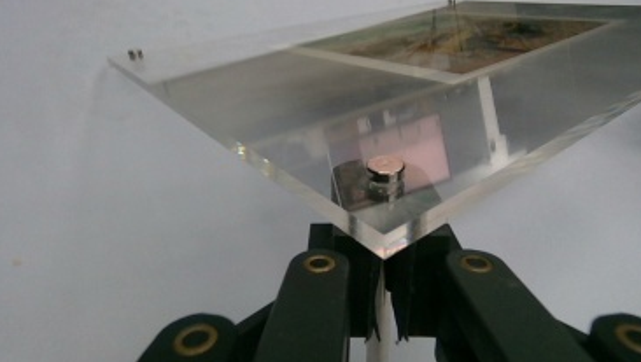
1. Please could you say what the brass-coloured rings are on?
The black gripper fingers.
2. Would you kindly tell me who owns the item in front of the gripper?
Sorry, the photo can't show that.
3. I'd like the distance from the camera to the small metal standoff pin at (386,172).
Approximately 9.2 cm.
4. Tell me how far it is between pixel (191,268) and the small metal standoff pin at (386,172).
Approximately 10.1 cm.
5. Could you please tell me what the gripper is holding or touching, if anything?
The gripper appears to be holding or touching the corner of a clear, transparent panel.
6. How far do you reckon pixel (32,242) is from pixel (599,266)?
Approximately 25.7 cm.
